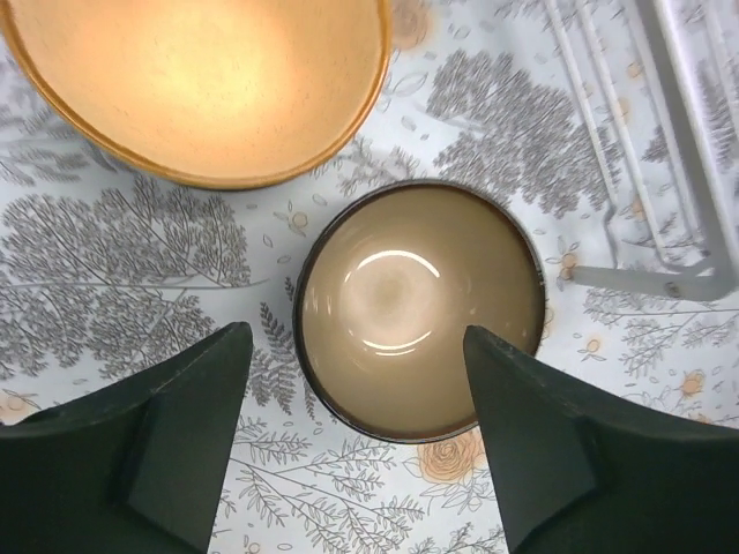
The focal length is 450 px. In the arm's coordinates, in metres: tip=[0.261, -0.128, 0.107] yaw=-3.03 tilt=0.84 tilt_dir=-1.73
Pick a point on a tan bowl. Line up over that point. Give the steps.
Tan bowl: at (211, 92)
Spot straight below the gripper: (322, 311)
Error right in the image ≈ -0.046 m
Error up in the image ≈ 0.086 m
Image right, in the arm's axes = (cos(yaw), sin(yaw)) = (cos(-3.03), sin(-3.03)) = (-0.994, -0.111)
Image up, in the arm's axes = (-sin(yaw), cos(yaw)) = (0.111, -0.994)
Move = error right · image right + error up · image up = -0.046 · (-0.994, -0.111) + 0.086 · (0.111, -0.994) = (0.055, -0.080) m
Target = tip + move = (0.261, -0.128) + (0.055, -0.080) = (0.316, -0.208) m
Length of the move = √(0.055² + (-0.080)²) = 0.097 m
Already lined up (within 0.02 m)? 0.097 ≥ 0.02, so no
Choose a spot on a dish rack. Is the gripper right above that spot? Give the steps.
Dish rack: at (704, 277)
Spot straight below the gripper: (322, 311)
Error right in the image ≈ 0.154 m
Error up in the image ≈ 0.017 m
Image right, in the arm's axes = (cos(yaw), sin(yaw)) = (cos(-3.03), sin(-3.03)) = (-0.994, -0.111)
Image up, in the arm's axes = (-sin(yaw), cos(yaw)) = (0.111, -0.994)
Move = error right · image right + error up · image up = 0.154 · (-0.994, -0.111) + 0.017 · (0.111, -0.994) = (-0.151, -0.034) m
Target = tip + move = (0.261, -0.128) + (-0.151, -0.034) = (0.110, -0.162) m
Length of the move = √((-0.151)² + (-0.034)²) = 0.155 m
Lined up (within 0.02 m)? 0.155 ≥ 0.02, so no
